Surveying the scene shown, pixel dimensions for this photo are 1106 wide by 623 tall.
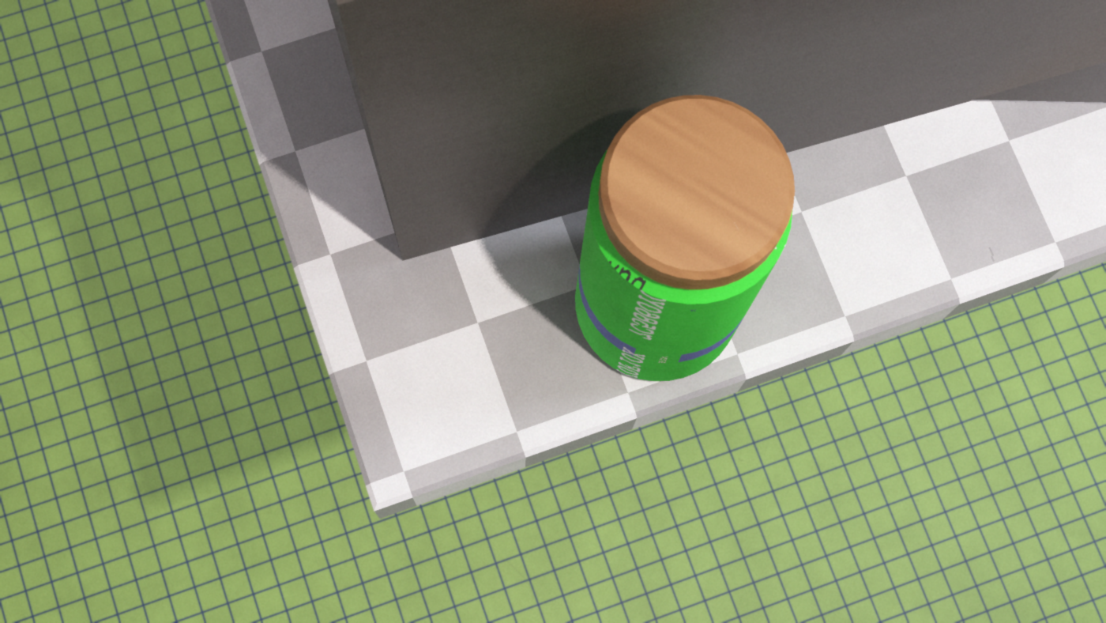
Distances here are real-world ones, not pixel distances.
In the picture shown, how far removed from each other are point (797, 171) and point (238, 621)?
101.9cm

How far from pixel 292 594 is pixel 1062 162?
3.404 feet

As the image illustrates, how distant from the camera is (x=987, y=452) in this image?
1525 millimetres

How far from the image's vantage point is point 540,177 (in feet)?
1.76

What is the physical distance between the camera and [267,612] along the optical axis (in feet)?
4.82

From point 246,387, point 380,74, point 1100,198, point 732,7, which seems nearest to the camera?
point 380,74

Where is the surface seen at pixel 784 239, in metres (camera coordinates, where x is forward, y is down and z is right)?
(0.462, -0.022, 0.070)

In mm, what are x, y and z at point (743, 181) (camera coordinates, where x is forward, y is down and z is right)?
(446, -38, 55)

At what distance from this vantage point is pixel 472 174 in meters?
0.51

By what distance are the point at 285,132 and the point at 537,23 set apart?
0.677 ft

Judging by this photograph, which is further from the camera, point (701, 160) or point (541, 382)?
point (541, 382)

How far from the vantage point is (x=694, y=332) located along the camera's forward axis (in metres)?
0.49

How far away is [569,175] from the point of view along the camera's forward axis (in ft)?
1.79

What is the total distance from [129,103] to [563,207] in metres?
1.12

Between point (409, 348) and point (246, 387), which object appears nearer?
point (409, 348)

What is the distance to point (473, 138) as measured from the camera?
0.48 metres

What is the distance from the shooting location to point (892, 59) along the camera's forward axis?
1.734ft
